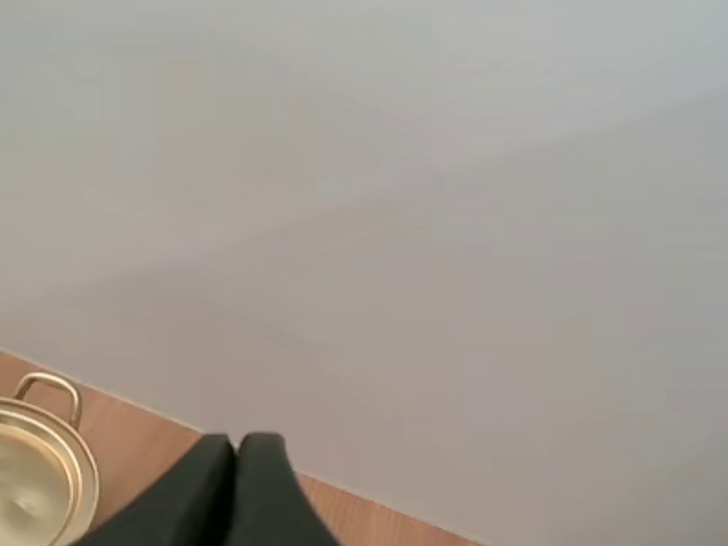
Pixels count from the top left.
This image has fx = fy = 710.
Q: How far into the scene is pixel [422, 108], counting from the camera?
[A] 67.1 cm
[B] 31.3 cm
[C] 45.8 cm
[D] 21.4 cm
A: [C]
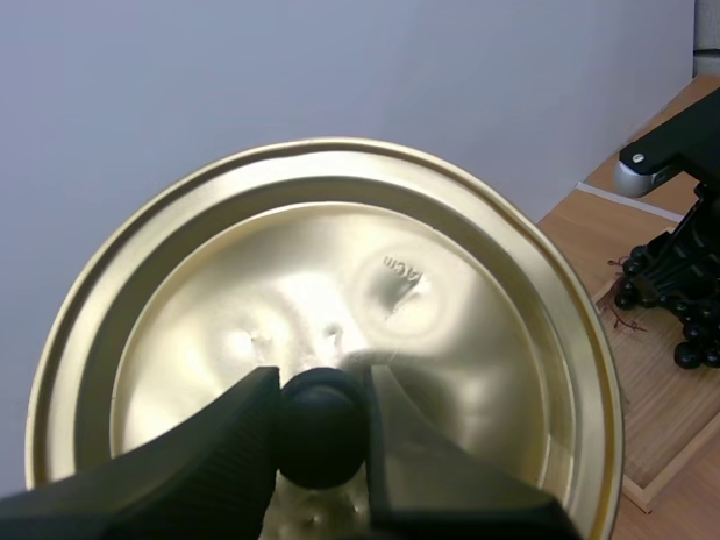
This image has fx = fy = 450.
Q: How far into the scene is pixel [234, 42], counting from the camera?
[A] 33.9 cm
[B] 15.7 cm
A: [A]
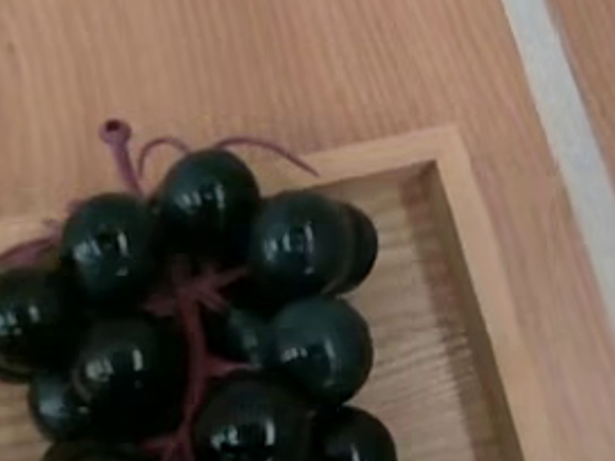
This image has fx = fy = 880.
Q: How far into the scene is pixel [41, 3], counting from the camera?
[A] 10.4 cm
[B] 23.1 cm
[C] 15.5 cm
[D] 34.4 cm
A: [B]
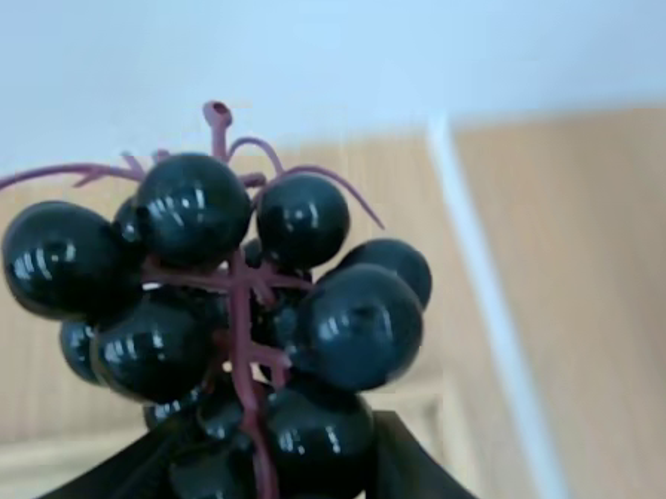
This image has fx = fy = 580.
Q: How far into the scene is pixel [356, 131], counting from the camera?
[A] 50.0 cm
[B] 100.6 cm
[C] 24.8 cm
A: [C]
